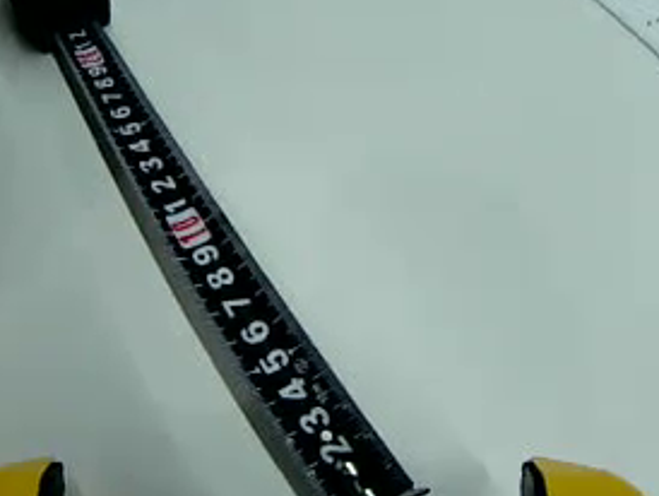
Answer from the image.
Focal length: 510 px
Quick one: the spot at pixel column 532, row 210 or the blade seen at column 215, row 285, which is farther out from the camera?
Answer:
The spot at pixel column 532, row 210 is the more distant one.
Depth check: is the spot at pixel column 482, row 78 in front of the spot at pixel column 82, row 278 from the camera's point of view?
Answer:
nope
How much more remote from the camera is the spot at pixel column 422, row 20 than the spot at pixel column 475, row 473?
Answer:
About 86 millimetres further away.
which one closer to camera, the spot at pixel column 429, row 20 or the spot at pixel column 87, row 355?
Answer:
The spot at pixel column 87, row 355 is closest.
What's the as-the-crow-flies distance from the spot at pixel column 82, row 278 to the blade seen at column 215, row 285?
Answer:
About 49 millimetres.
